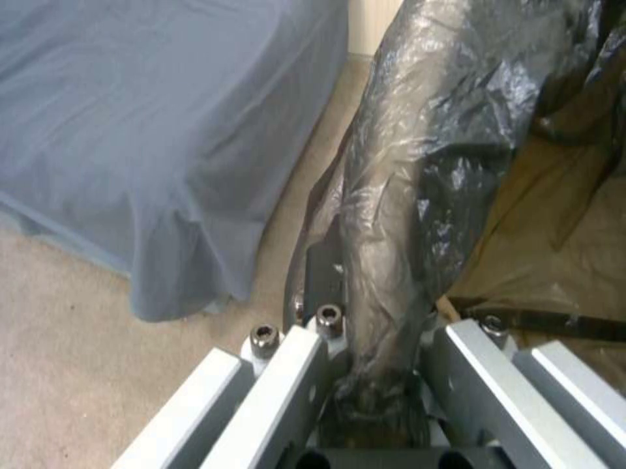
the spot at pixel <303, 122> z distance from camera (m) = 0.626
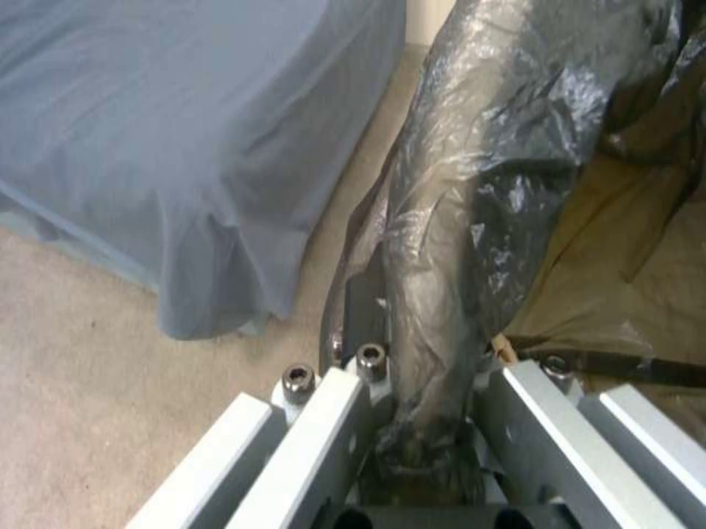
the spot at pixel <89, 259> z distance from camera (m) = 0.705
